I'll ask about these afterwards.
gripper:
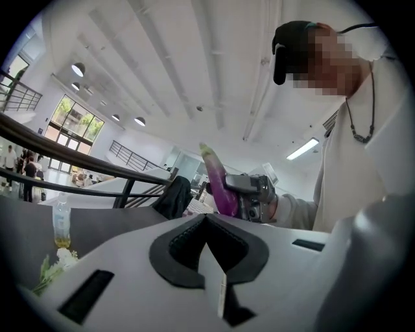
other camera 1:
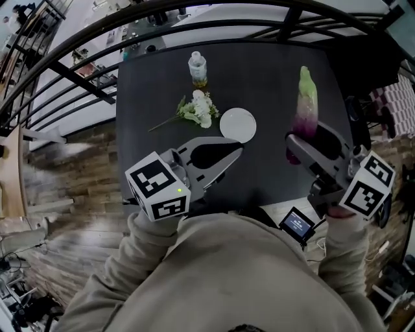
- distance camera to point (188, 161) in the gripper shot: 5.70 m
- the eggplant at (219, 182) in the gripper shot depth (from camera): 0.18 m
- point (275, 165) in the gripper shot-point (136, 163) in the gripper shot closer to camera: point (275, 165) in the gripper shot
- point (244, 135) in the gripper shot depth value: 3.30 m
